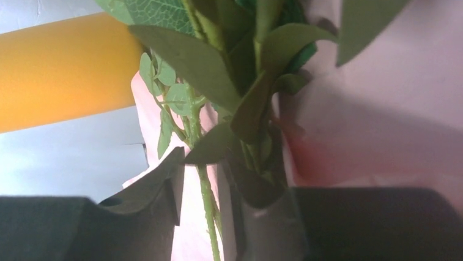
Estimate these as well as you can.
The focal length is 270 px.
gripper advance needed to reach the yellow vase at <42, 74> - 12.7 centimetres
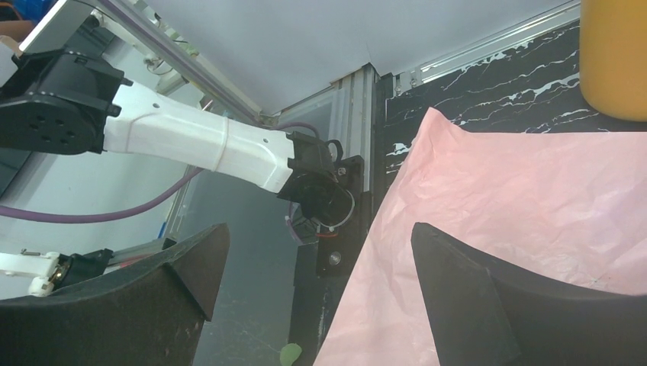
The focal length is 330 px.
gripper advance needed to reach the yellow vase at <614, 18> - 19.6 centimetres
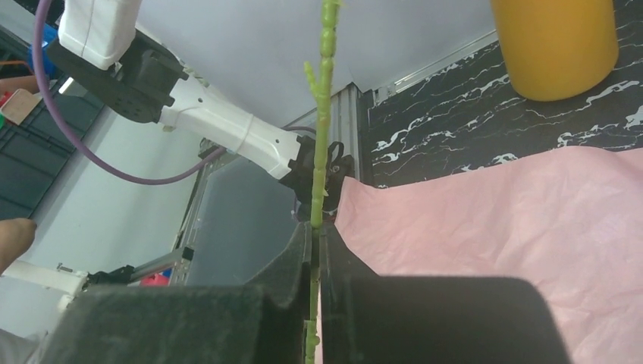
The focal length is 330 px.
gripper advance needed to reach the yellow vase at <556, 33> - 28.3 centimetres
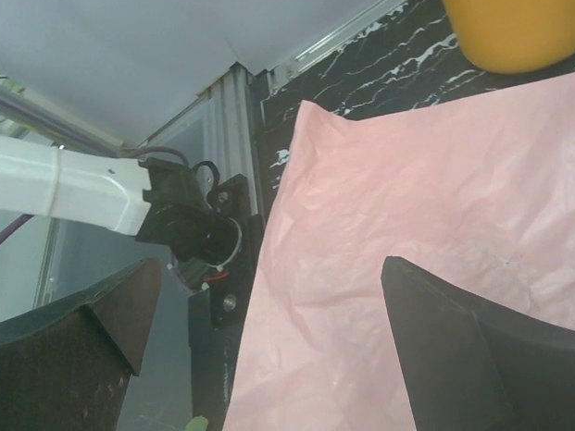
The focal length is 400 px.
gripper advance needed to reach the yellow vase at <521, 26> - 22.5 centimetres
